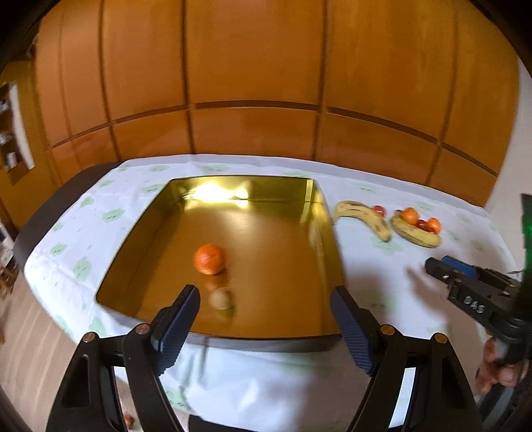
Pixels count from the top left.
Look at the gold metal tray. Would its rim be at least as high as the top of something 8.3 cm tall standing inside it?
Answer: Nope.
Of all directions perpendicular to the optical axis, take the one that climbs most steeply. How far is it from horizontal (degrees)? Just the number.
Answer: 51
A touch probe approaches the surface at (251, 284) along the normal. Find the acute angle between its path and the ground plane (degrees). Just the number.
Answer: 89
